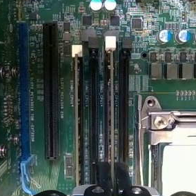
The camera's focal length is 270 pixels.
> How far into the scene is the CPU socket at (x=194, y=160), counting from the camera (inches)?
approx. 7.3 inches
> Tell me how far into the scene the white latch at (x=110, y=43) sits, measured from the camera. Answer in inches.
approx. 6.5 inches
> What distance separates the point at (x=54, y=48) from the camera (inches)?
approx. 7.1 inches
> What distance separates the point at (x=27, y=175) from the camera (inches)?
approx. 7.1 inches
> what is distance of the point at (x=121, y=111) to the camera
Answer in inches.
approx. 7.3 inches
